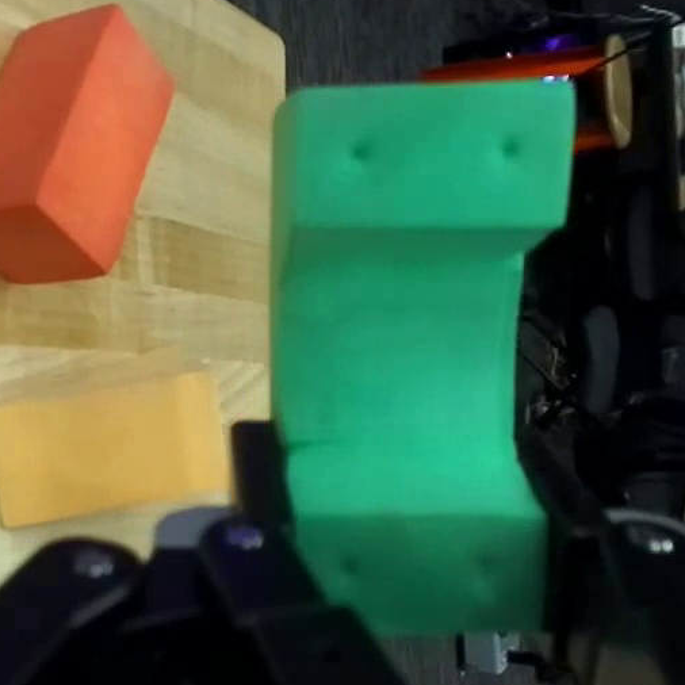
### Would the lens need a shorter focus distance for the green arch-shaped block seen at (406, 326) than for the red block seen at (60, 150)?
yes

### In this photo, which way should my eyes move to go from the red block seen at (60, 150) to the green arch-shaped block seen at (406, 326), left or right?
right

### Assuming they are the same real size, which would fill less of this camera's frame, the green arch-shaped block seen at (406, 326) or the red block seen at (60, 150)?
the red block

